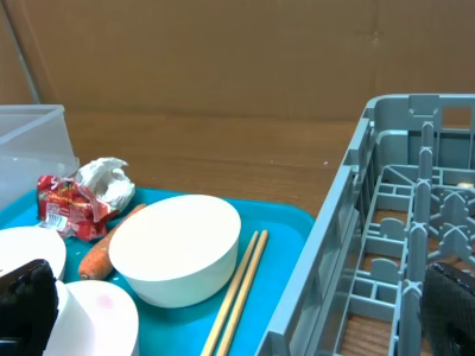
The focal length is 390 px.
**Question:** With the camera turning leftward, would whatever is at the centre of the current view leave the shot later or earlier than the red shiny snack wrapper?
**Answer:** Earlier

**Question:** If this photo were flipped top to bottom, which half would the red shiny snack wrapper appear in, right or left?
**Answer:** Left

